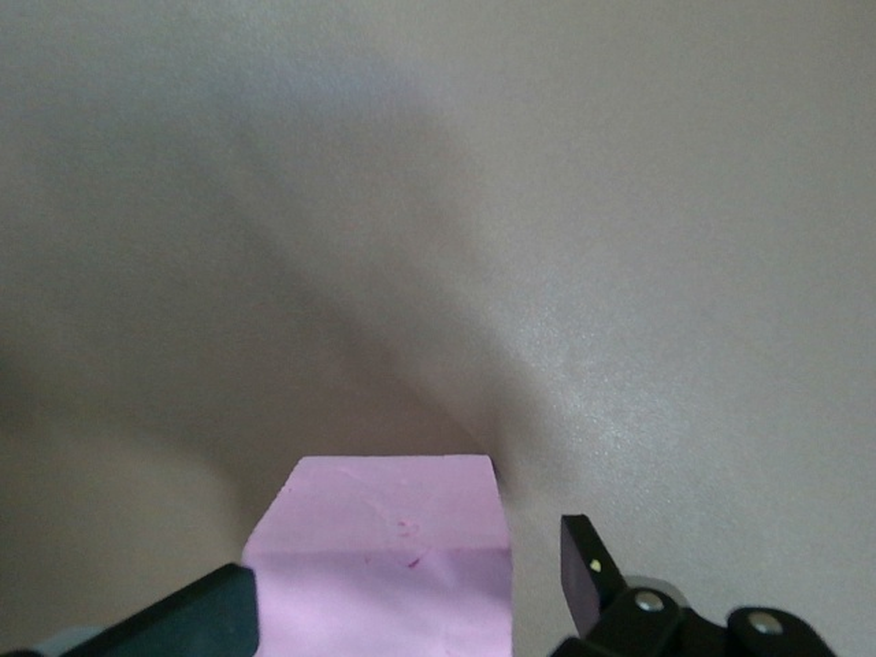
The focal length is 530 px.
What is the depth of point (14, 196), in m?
0.161
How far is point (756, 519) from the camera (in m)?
0.185
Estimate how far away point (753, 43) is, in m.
0.161
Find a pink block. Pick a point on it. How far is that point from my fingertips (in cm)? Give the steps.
Where the fingertips would meet: pixel (406, 523), depth ≈ 16.4 cm
Pink block: pixel (378, 555), depth ≈ 11.7 cm
Ahead = object depth - fingertip depth = 11.7 - 16.4 = -4.7 cm
Right of the fingertips ≈ -0.3 cm
Down from the fingertips ≈ -1.0 cm
Straight-line distance = √(ahead² + right² + down²) = √((-4.7)² + (-0.3)² + (-1.0)²) = 4.8 cm
